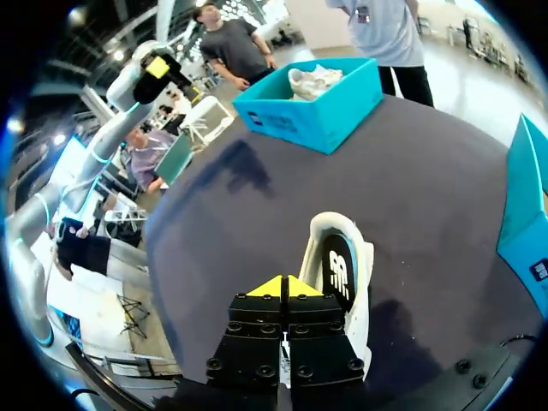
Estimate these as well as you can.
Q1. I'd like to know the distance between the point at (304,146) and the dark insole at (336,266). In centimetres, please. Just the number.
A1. 32.8

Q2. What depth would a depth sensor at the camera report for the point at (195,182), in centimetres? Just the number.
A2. 60.2

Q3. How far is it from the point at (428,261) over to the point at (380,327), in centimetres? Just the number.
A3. 12.0

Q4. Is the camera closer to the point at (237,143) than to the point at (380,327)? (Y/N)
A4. N

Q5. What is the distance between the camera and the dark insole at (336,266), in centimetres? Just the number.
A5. 19.8

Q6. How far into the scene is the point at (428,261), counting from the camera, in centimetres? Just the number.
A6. 20.0

